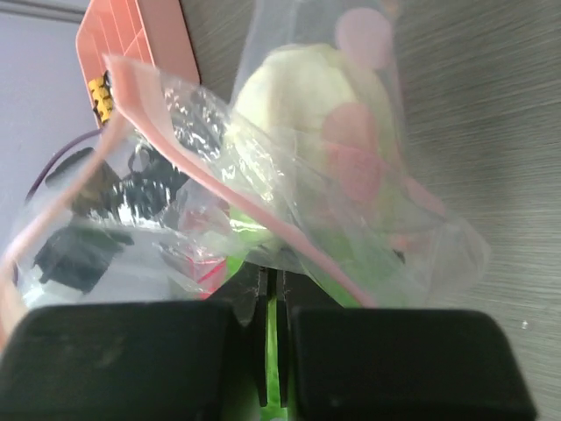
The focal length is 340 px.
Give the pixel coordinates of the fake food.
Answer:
(307, 96)

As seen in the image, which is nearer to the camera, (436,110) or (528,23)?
(528,23)

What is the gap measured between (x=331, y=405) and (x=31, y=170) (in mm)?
876

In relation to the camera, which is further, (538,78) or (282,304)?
(538,78)

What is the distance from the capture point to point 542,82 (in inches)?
10.35

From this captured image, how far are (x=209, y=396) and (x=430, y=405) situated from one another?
0.021 meters

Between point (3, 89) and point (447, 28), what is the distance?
2.658ft

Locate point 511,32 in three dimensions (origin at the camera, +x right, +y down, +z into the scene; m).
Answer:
(0.182, -0.140, 0.269)

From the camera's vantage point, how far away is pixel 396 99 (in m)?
0.343

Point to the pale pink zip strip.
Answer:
[175, 158]

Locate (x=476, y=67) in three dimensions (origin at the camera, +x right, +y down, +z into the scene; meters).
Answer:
(0.167, -0.122, 0.291)

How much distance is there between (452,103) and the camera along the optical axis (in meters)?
0.310

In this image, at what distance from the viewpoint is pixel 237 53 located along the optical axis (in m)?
0.494

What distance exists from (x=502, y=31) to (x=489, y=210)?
148 millimetres

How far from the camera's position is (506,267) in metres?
0.308

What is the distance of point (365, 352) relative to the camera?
32 mm

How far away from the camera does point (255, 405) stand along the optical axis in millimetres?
80

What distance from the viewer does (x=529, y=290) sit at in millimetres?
299

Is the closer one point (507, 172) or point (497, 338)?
point (497, 338)

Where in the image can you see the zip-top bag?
(289, 175)
